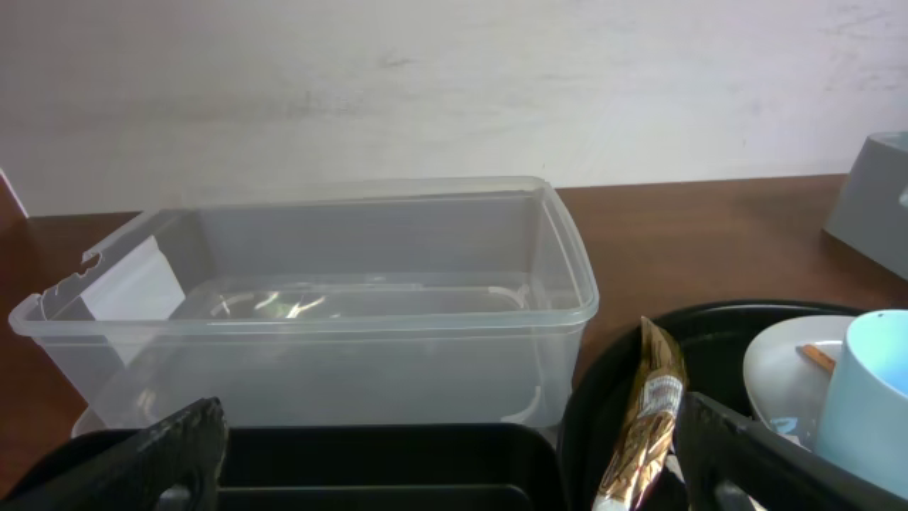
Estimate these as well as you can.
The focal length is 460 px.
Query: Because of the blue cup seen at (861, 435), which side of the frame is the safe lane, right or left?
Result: left
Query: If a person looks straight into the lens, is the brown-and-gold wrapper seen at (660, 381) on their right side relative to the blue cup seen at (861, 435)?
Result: yes
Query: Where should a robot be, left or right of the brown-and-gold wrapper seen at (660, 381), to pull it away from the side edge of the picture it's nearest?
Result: left
